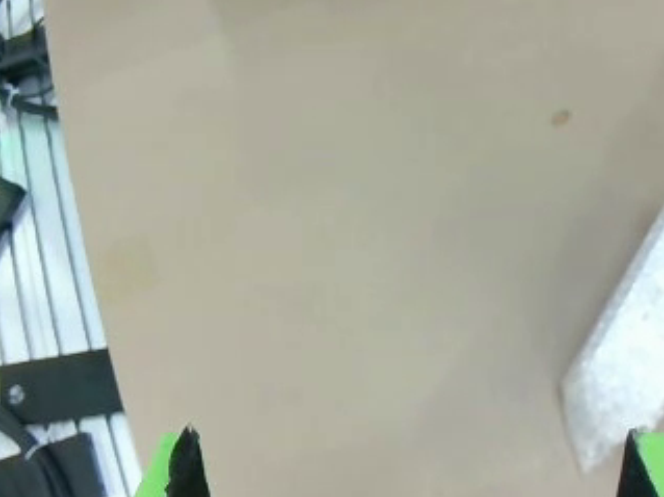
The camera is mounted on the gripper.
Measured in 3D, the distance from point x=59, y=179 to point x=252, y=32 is 27.0 cm.
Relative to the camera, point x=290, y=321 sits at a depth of 49.6 cm.
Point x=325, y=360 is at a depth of 48.4 cm.
